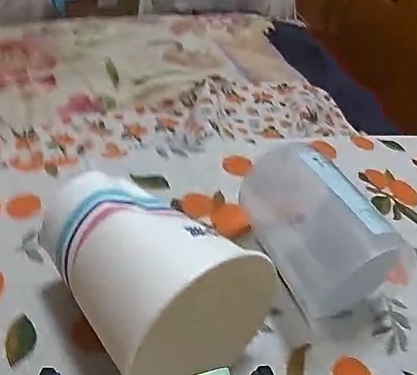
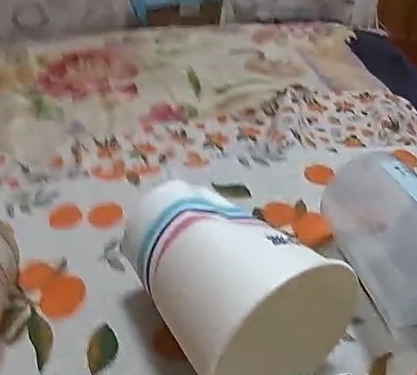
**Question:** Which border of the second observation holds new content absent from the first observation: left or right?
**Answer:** left

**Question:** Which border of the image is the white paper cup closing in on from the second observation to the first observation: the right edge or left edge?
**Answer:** left edge

